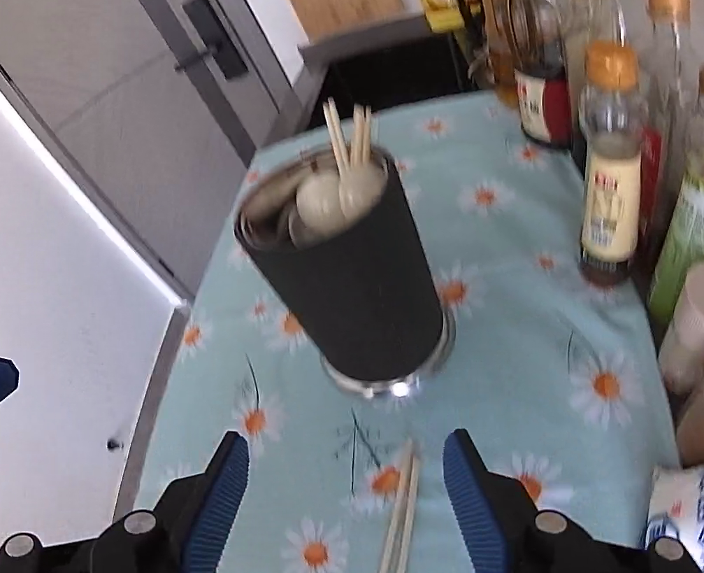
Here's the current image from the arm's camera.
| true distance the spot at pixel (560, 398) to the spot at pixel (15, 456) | 150.4 centimeters |
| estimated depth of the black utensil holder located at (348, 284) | 24.8 centimeters |
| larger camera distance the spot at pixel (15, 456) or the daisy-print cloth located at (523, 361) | the spot at pixel (15, 456) |
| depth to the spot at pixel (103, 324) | 147.8 centimeters |
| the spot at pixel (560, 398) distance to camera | 27.8 centimeters |
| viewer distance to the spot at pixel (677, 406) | 23.1 centimeters |
